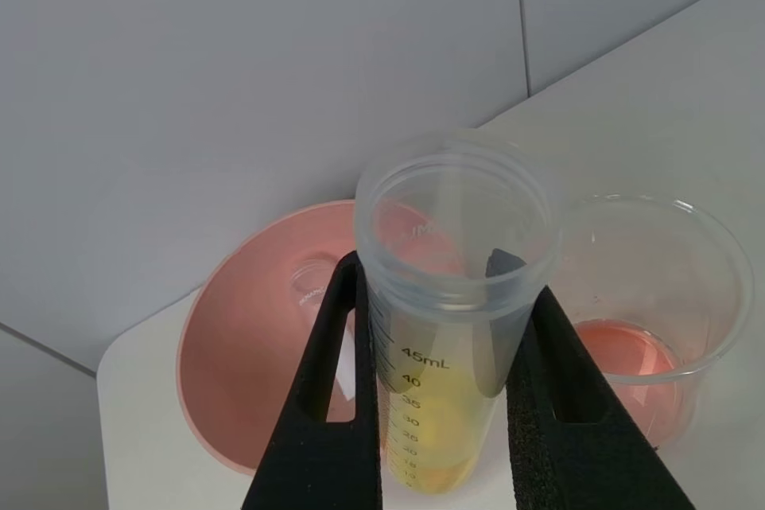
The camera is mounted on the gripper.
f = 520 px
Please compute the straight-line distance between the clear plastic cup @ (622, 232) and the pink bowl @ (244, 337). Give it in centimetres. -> 20.7 cm
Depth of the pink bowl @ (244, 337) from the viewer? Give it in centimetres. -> 29.8 cm
